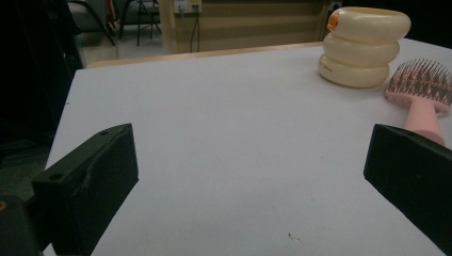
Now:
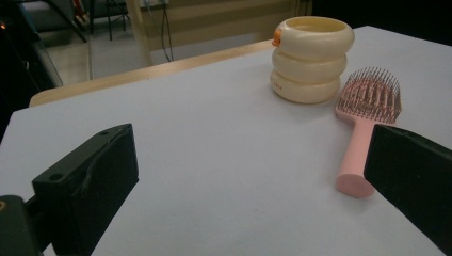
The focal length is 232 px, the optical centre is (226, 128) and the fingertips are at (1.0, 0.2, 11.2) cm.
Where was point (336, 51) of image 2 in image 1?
[391, 35]
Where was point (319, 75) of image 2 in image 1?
[372, 58]
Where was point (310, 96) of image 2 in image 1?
[361, 79]
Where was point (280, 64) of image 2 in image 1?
[333, 47]
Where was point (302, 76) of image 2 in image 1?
[355, 58]
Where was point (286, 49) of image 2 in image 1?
[341, 31]
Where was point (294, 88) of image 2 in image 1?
[346, 70]
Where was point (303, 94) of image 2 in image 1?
[354, 76]
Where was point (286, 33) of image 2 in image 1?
[343, 16]
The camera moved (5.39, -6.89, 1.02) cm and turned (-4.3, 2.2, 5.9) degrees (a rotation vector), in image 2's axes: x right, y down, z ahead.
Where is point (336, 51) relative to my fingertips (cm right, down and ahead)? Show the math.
In image 1: (391, 35)
Lens distortion: small
Without the rotation = (391, 35) rotated by (4.3, -2.2, -5.9) degrees = (372, 0)
Disparity in y = 0 − 51 = -51 px
Pixels from centre = 0 − 128 = -128 px
Depth = (focal length × move down − pixels from centre × move ahead) / disparity = (232 × (-6.89) − (-128) × 1.02) / (-51) = (-1598.48 − (-130.56)) / (-51) = -1467.92 / (-51) = 28.8 cm
Right of the camera ≈ 13.8 cm
Down from the camera ≈ -9.6 cm
Offset = (right, down, depth) − fingertips = (13.8, -9.6, 28.8) − (1.0, 0.2, 11.2) = (12.8, -9.8, 17.6) cm
Between the fingers? no
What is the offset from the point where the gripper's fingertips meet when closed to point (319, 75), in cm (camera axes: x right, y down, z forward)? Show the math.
In image 1: (372, 58)
Lens distortion: small
Without the rotation = (372, 58) rotated by (4.3, -2.2, -5.9) degrees = (355, 26)
Disparity in y = 26 − 75 = -49 px
Pixels from centre = 26 − 128 = -102 px
Depth = (focal length × move down − pixels from centre × move ahead) / disparity = (232 × (-6.89) − (-102) × 1.02) / (-49) = (-1598.48 − (-104.04)) / (-49) = -1494.44 / (-49) = 30.5 cm
Right of the camera = (x − centre x) × depth / focal length = (319 − 226) × 30.5 / 232 = 12.2 cm
Down from the camera = (y − centre y) × depth / focal length = (75 − 128) × 30.5 / 232 = -7.0 cm
Offset = (right, down, depth) − fingertips = (12.2, -7.0, 30.5) − (1.0, 0.2, 11.2) = (11.2, -7.2, 19.3) cm
Between the fingers? no
